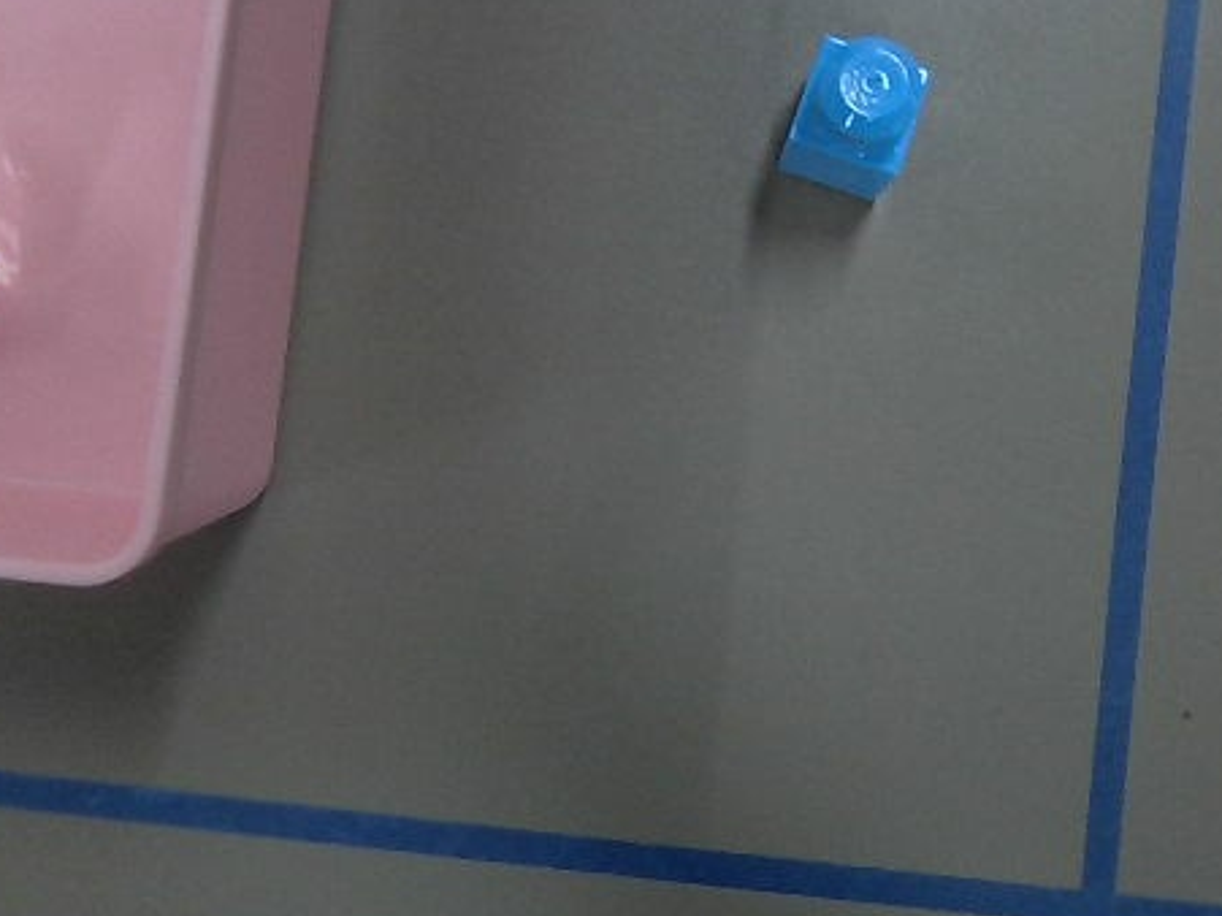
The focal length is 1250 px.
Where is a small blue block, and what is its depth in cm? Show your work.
Position in the image: (852, 131)
Opposite edges: (803, 95), (914, 131)
Apparent size = sqrt((914 - 803)^2 + (131 - 95)^2) = 117 px
True size: about 3.1 cm
Depth = focal length * true size / apparent size = 1250 * 3.1 / 117 = 33.1 cm
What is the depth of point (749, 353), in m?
0.368
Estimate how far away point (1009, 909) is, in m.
0.355
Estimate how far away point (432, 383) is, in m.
0.364
